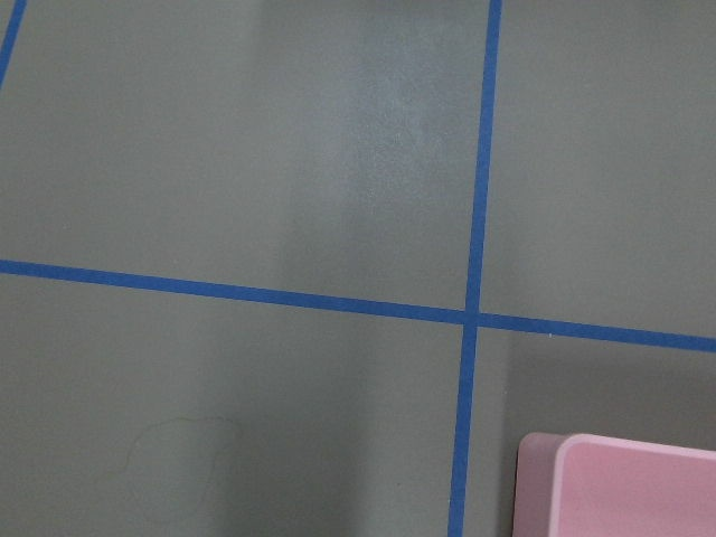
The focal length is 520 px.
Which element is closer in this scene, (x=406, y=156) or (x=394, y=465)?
(x=394, y=465)

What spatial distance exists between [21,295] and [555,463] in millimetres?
382

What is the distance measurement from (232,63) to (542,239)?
28.3 cm

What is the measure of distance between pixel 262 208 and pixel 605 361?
0.28 m

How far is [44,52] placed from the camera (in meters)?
0.43

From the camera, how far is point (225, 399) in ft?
1.21

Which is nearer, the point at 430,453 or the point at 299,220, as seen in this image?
the point at 430,453

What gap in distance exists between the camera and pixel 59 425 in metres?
0.37

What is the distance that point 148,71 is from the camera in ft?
1.38

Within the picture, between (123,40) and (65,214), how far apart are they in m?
0.15

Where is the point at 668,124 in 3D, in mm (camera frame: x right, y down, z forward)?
(240, -111, 401)

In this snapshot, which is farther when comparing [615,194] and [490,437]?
[615,194]

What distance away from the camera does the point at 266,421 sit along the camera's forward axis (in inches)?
14.35

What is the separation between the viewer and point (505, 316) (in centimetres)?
37.5

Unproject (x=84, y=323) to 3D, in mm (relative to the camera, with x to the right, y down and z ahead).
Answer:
(-203, 42, 381)

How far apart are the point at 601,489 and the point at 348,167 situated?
289 millimetres

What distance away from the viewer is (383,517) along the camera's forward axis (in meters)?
0.35

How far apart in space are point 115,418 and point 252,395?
0.10 meters

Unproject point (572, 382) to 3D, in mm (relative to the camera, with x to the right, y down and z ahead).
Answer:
(150, 81, 365)

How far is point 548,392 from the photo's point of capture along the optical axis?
0.36 metres

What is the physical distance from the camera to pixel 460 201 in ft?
1.29
